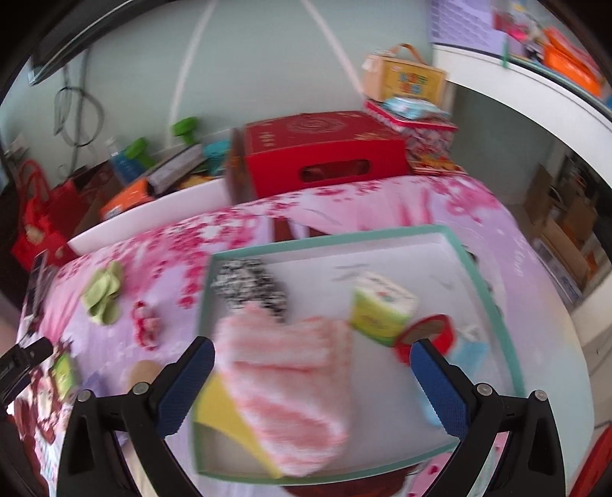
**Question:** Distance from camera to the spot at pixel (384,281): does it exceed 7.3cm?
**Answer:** Yes.

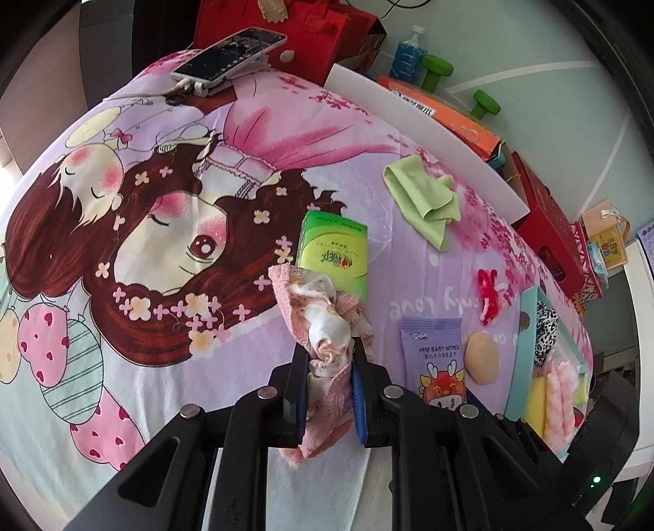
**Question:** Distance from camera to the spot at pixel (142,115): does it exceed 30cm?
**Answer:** No.

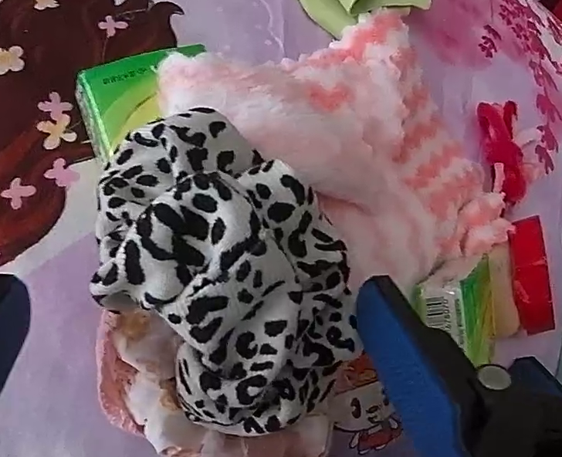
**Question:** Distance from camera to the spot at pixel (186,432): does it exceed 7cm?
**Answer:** Yes.

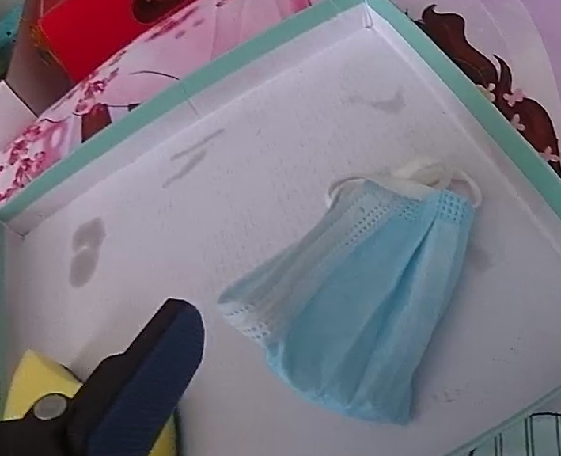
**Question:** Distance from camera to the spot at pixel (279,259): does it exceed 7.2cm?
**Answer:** Yes.

